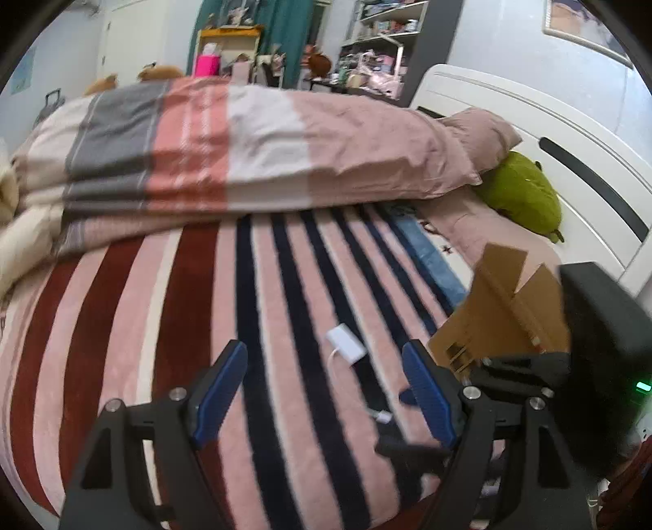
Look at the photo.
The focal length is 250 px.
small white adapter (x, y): x=345, y=343
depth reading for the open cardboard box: 20 centimeters
